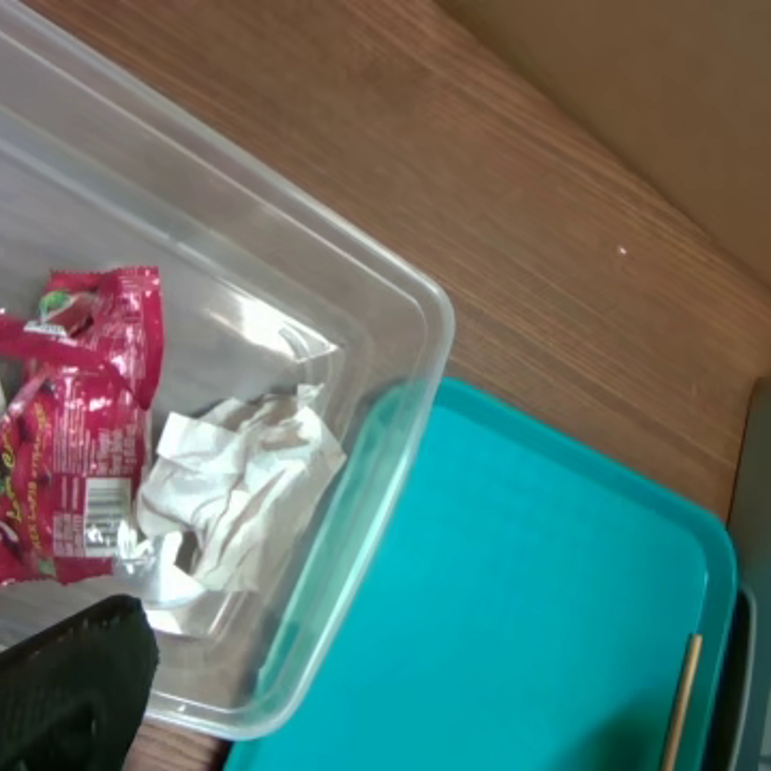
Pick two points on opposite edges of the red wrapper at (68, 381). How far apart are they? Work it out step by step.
Real size ≈ 12.6 cm
Edge pixels: (64, 583), (71, 272)
Apparent size = √((71 - 64)² + (583 - 272)²) = 311 px
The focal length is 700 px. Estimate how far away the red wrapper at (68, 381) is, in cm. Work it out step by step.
Distance = focal length · real size / apparent size = 700 · 12.6 / 311 = 28.4 cm
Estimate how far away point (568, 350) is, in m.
0.458
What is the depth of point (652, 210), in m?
0.514
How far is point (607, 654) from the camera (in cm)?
44.3
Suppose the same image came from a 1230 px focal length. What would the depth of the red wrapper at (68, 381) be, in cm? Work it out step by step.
Distance = focal length · real size / apparent size = 1230 · 12.6 / 311 = 49.8 cm
